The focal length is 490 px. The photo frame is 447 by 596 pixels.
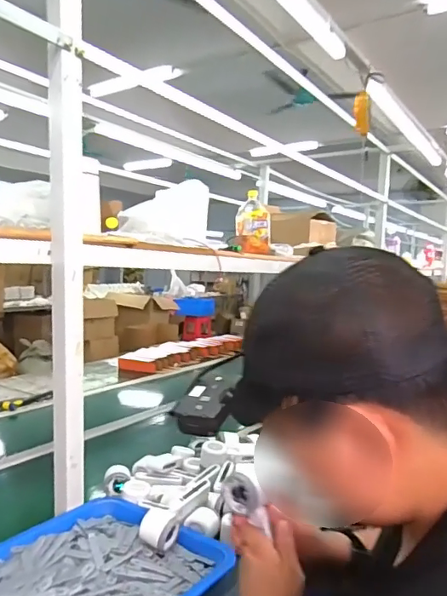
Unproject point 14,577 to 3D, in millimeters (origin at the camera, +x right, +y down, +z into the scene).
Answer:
(-310, 415, 694)

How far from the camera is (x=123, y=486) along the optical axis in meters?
0.998

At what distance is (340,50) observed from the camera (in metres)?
1.315

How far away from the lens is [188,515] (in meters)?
0.886

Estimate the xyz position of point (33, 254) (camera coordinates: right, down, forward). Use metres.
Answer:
(-0.337, -0.077, 0.863)

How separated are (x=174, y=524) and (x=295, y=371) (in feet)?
1.890

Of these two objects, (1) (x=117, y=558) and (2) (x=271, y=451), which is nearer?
(2) (x=271, y=451)

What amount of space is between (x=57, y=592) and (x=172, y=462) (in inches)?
18.45

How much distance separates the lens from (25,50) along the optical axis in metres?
1.568

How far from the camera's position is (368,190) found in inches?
109.69

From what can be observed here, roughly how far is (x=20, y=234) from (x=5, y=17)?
330 millimetres

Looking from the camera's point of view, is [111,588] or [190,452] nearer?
[111,588]

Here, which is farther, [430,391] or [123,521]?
[123,521]

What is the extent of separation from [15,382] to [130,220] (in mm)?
1035

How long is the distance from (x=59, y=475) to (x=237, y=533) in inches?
16.10

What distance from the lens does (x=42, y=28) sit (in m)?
0.813

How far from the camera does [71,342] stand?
89.5 centimetres

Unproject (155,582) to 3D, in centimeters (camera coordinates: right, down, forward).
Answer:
(-10.8, 45.1, 74.7)

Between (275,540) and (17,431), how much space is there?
1.266 metres

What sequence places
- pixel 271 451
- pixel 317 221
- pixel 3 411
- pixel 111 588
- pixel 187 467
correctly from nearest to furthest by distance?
pixel 271 451
pixel 111 588
pixel 187 467
pixel 3 411
pixel 317 221

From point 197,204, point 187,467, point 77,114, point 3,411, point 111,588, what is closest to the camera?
point 111,588

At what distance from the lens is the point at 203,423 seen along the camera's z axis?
50.0cm

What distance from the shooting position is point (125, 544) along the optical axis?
0.817 m
